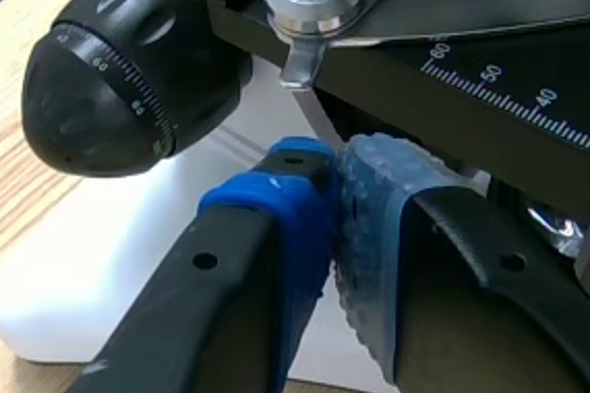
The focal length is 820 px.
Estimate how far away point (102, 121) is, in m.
0.210
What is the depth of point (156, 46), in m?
0.210
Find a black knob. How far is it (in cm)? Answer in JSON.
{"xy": [119, 69], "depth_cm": 20.8}
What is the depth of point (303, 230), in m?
0.113
